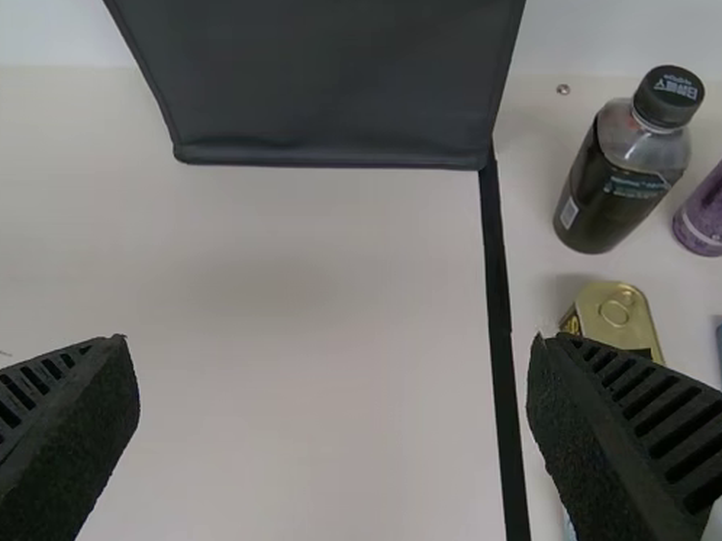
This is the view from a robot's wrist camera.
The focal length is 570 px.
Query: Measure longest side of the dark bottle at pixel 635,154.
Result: 16.2 centimetres.
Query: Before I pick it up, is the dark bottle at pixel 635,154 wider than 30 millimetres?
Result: Yes.
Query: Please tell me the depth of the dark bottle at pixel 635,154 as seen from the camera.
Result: 39.5 centimetres.
